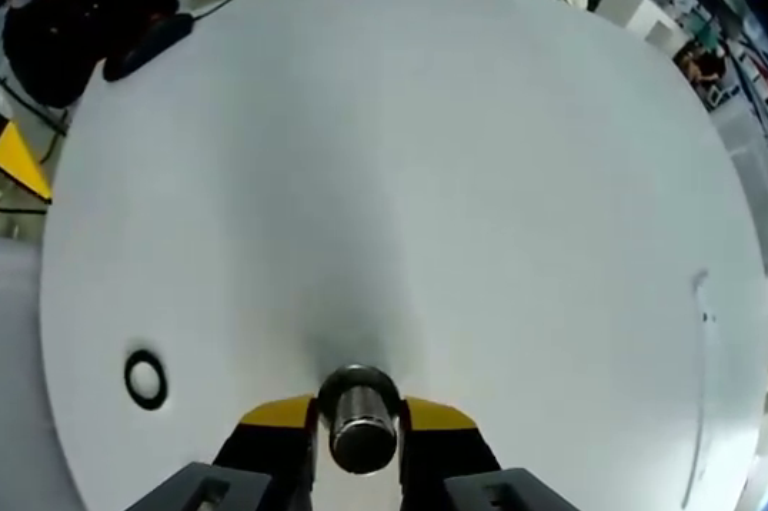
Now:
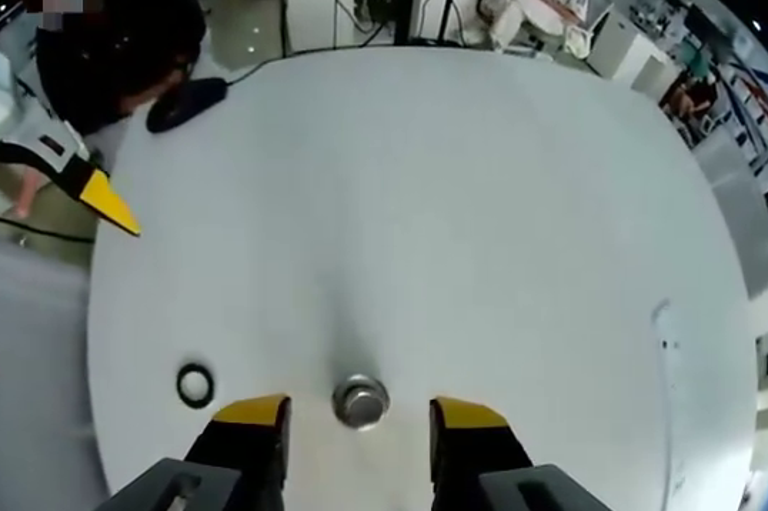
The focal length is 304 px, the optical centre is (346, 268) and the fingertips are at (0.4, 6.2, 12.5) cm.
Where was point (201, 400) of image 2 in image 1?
[156, 397]
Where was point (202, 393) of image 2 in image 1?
[155, 389]
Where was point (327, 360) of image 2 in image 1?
[314, 348]
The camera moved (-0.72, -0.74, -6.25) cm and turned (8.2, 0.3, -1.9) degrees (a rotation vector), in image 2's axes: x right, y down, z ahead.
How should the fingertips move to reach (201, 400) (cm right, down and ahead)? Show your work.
Same point in image 1: (156, 397)
Lens distortion: too large to triangulate
Depth ≈ 19.0 cm
Right of the camera ≈ -10.7 cm
Down from the camera ≈ 9.7 cm
Offset = (right, down, depth) − fingertips = (-10.7, 9.7, 19.0) − (0.4, 6.2, 12.5) = (-11.1, 3.5, 6.5) cm
Is that point where the fingertips would close? no
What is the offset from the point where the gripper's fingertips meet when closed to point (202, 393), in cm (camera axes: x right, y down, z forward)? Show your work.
Same point in image 1: (155, 389)
Lens distortion: too large to triangulate
Depth ≈ 19.2 cm
Right of the camera ≈ -10.7 cm
Down from the camera ≈ 9.2 cm
Offset = (right, down, depth) − fingertips = (-10.7, 9.2, 19.2) − (0.4, 6.2, 12.5) = (-11.1, 3.0, 6.7) cm
Is that point where the fingertips would close? no
